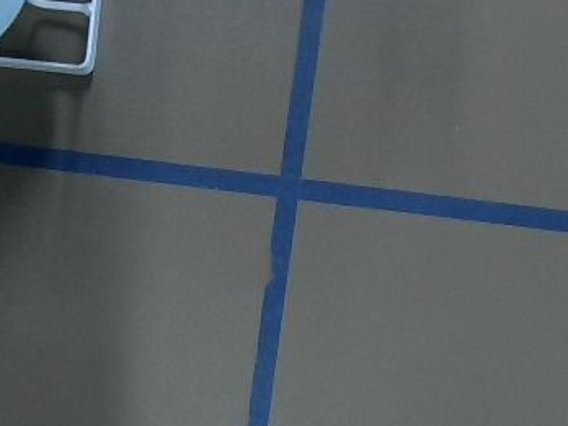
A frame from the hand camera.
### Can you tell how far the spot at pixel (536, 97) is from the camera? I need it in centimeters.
36.0

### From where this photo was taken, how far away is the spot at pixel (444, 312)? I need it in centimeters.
35.7

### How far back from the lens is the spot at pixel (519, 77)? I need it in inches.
14.2

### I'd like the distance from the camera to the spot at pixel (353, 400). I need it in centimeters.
35.3

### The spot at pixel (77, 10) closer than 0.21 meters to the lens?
no

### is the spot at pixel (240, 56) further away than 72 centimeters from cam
no

